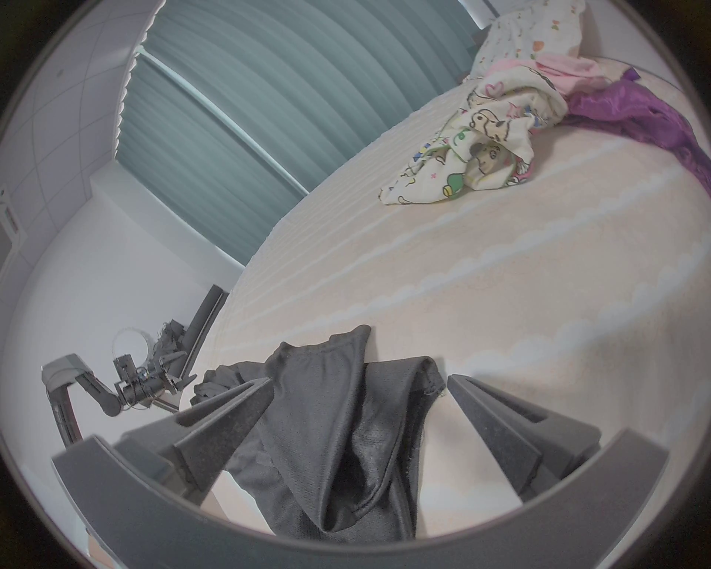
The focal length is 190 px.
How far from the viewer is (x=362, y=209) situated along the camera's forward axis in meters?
0.369

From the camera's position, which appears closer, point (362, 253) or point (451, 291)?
point (451, 291)

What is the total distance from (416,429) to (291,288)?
0.336 metres

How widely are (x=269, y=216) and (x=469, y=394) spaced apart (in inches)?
83.77

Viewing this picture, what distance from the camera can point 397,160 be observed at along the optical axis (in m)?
0.413

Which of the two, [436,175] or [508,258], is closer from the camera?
[508,258]

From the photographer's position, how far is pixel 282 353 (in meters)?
0.215

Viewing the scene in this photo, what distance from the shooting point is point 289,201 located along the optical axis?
1666mm

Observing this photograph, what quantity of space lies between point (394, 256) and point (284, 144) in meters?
1.615

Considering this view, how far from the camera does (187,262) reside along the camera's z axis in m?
1.889

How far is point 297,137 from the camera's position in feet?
3.988

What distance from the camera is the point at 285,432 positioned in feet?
0.477

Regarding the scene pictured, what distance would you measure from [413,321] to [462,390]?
8.2 cm

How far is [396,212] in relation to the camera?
10.65 inches

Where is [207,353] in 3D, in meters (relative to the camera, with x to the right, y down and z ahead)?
(-0.632, 0.295, 0.669)

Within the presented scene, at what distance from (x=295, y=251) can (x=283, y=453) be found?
1.587 feet

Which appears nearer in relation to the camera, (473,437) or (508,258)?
(473,437)

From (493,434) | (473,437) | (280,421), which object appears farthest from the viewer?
(280,421)

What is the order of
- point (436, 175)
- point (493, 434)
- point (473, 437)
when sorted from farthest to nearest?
point (436, 175), point (473, 437), point (493, 434)

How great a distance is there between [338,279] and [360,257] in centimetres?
4.3

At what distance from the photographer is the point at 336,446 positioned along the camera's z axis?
0.103 meters

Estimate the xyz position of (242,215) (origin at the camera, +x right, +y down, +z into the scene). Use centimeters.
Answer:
(-122.2, -74.9, 183.5)

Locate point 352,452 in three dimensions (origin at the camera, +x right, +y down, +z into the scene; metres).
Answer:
(-0.001, 0.109, 0.101)
